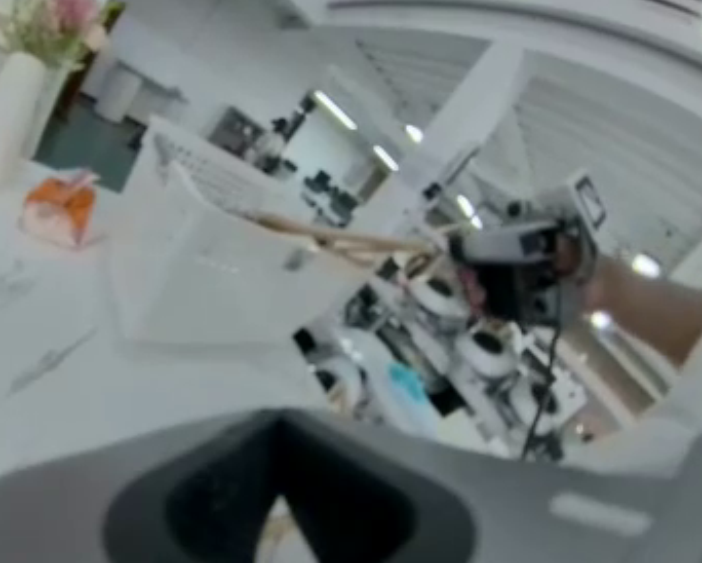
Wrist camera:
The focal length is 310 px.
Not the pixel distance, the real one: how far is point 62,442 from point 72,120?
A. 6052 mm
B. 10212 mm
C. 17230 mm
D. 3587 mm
D
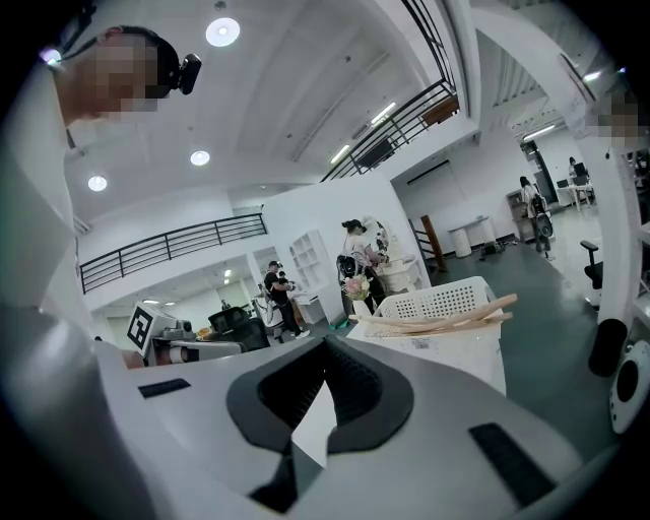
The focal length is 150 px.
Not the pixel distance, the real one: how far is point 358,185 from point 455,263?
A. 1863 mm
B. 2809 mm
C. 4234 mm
B
